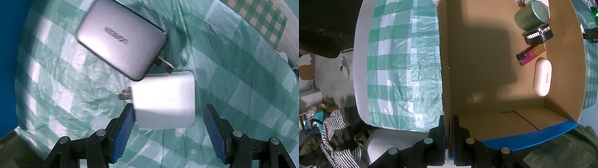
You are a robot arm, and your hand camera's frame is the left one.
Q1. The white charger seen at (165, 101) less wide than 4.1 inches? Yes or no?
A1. yes

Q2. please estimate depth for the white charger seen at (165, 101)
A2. Estimated at 4.2 inches.

